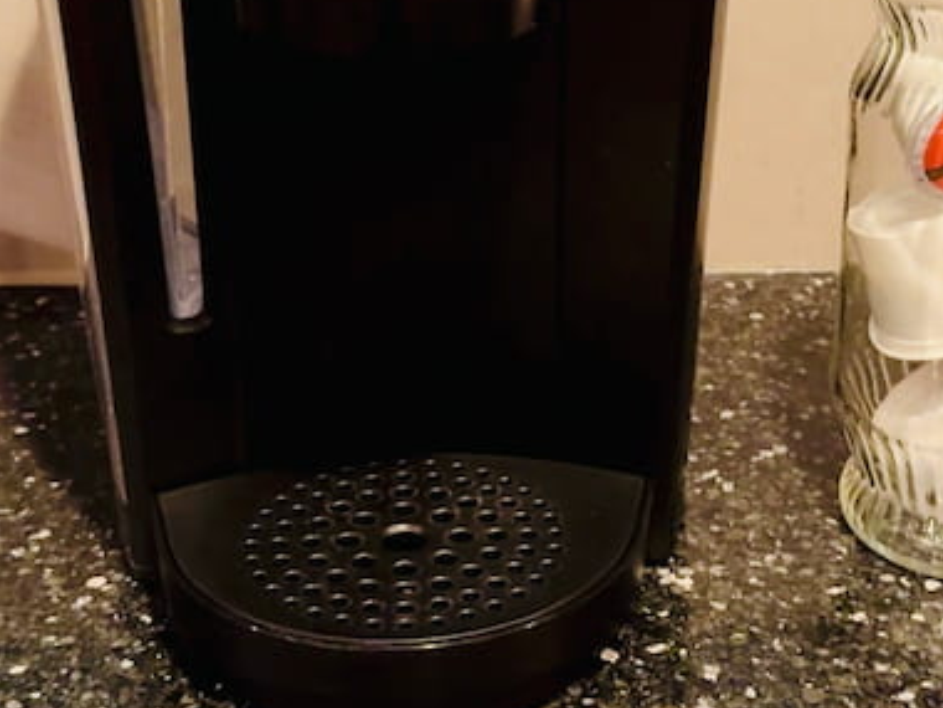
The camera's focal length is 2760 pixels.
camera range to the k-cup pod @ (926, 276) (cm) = 84
